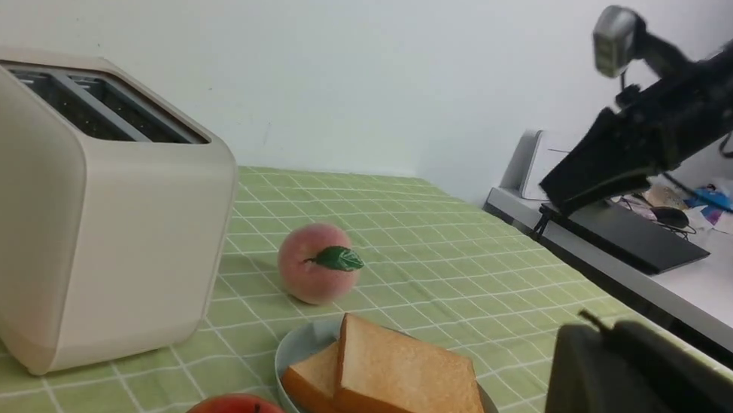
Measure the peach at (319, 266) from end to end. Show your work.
Actual size ≈ 7.4 cm
Opposite edges: (298, 228), (336, 298)
Apparent size = √((336 − 298)² + (298 − 228)²) = 80 px
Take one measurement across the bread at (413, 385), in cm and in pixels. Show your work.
Actual size ≈ 11.9 cm
Opposite edges: (337, 359), (484, 411)
Apparent size = √((484 − 337)² + (411 − 359)²) = 156 px
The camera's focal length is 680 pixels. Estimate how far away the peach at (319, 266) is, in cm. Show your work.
Depth = focal length × actual size / apparent size = 680 × 7.4 / 80 = 62.9 cm
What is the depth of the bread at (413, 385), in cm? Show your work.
Depth = focal length × actual size / apparent size = 680 × 11.9 / 156 = 51.9 cm
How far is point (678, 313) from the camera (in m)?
1.156
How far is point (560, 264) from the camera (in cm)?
102.0
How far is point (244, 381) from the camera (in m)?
0.511
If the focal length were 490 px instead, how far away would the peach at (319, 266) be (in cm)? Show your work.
Depth = focal length × actual size / apparent size = 490 × 7.4 / 80 = 45.3 cm
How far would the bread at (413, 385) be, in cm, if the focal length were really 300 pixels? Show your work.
Depth = focal length × actual size / apparent size = 300 × 11.9 / 156 = 22.9 cm
